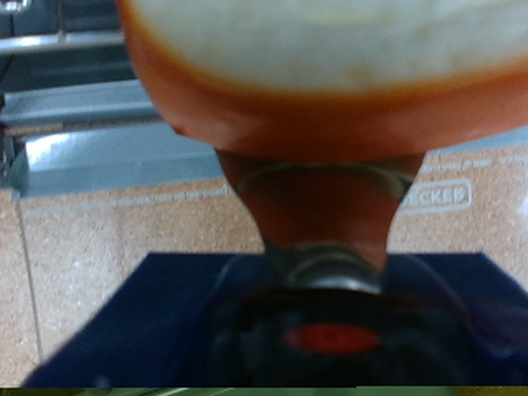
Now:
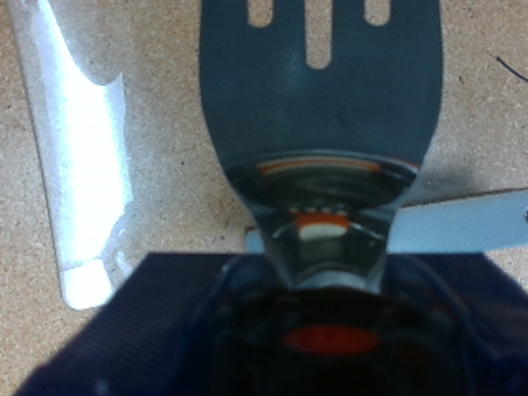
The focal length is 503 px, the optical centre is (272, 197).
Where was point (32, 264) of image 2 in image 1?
out of view
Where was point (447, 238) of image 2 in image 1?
out of view
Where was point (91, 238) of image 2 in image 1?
out of view
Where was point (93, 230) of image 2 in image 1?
out of view
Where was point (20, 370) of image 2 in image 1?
out of view
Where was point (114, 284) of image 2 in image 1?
out of view
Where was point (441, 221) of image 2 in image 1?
out of view
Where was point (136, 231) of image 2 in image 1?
out of view
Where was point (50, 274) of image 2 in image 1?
out of view
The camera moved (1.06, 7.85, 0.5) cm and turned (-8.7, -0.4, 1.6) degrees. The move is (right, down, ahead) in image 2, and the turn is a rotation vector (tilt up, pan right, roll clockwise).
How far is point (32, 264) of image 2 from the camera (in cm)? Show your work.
Same point in image 1: out of view, so can't triangulate
Estimated depth ≈ 25.6 cm
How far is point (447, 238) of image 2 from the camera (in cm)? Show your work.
Same point in image 1: out of view, so can't triangulate
Estimated depth ≈ 20.5 cm
